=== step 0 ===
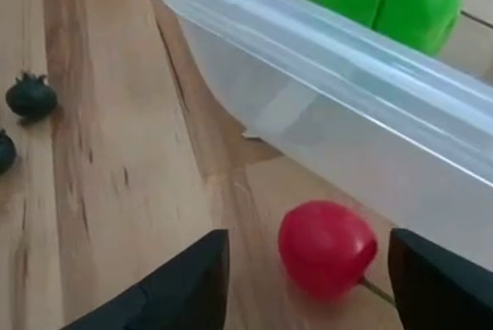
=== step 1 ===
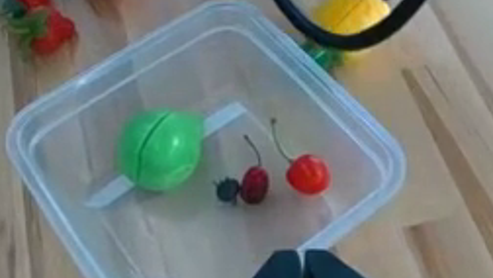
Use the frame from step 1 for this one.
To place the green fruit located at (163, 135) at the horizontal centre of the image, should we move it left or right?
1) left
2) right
2
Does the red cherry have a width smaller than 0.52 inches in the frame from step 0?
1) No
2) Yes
1
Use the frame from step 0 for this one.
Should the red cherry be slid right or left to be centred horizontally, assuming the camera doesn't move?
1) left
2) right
1
